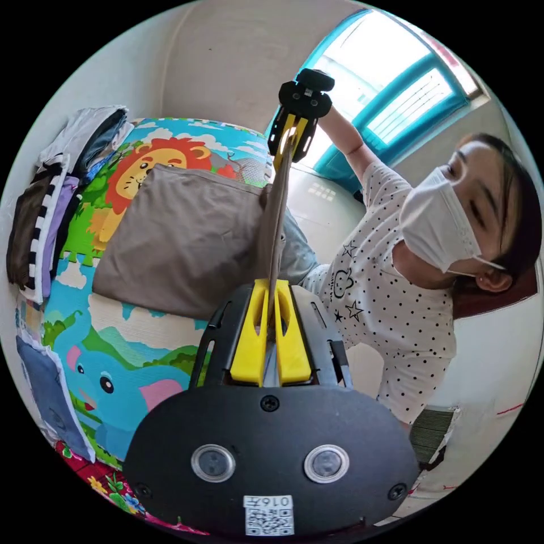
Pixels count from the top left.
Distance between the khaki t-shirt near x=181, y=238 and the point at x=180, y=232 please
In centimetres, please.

2.1cm

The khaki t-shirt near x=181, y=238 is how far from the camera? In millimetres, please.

418mm

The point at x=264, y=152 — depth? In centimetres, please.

66.0cm

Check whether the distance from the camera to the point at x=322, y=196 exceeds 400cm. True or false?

false

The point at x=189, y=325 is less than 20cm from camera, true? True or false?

false

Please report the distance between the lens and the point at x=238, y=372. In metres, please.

0.061m

